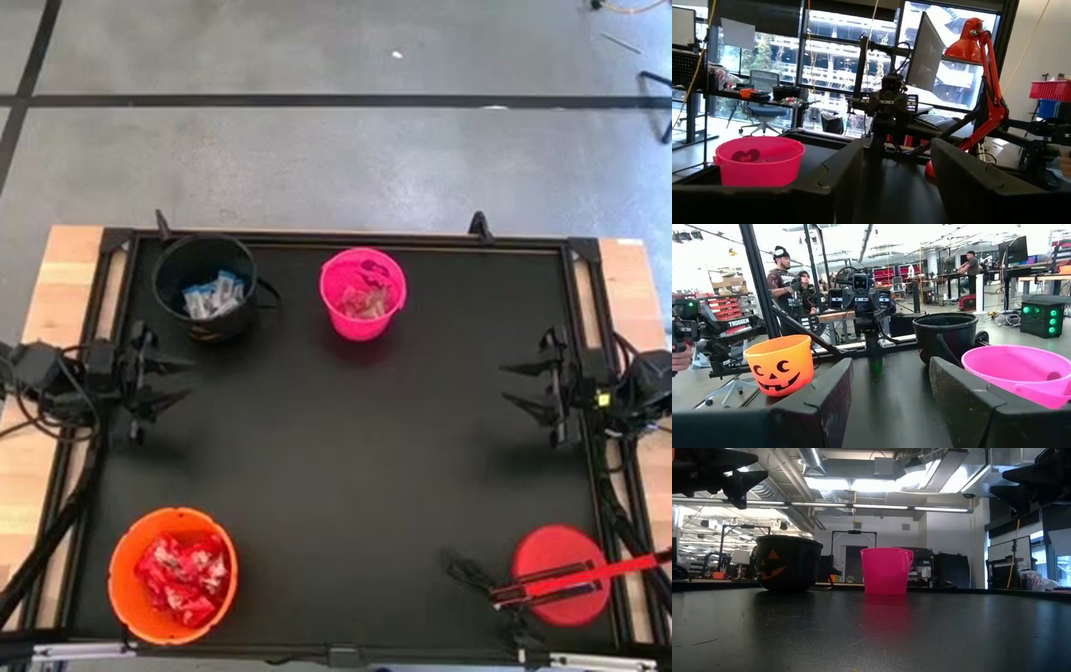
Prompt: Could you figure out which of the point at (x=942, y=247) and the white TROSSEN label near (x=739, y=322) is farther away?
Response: The point at (x=942, y=247).

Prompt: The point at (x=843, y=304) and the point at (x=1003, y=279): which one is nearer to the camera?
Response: The point at (x=843, y=304).

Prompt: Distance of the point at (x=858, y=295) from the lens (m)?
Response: 0.59 metres.

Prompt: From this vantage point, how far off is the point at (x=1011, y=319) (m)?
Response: 3.58 metres.

